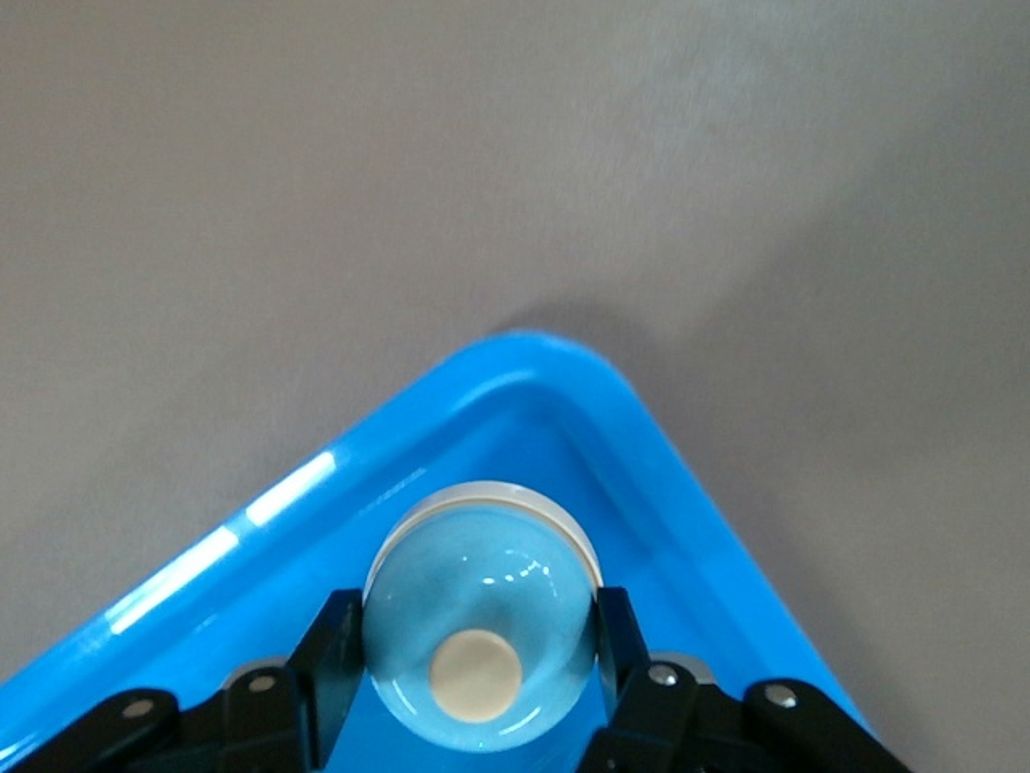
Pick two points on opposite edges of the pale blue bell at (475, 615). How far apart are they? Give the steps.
Actual span ≈ 5.4 cm
Endpoints: (363, 605), (593, 627)
Span in the image = √((593 − 363)² + (627 − 605)²) = 231 px
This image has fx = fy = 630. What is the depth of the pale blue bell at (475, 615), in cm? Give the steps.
Distance from the camera = focal length × actual span ÷ span in the image = 630 × 5.4 ÷ 231 = 14.7 cm
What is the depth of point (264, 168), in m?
0.202
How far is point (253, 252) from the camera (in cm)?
20.5
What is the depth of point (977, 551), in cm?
20.9
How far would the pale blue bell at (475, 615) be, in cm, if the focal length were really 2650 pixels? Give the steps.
Distance from the camera = focal length × actual span ÷ span in the image = 2650 × 5.4 ÷ 231 = 61.9 cm
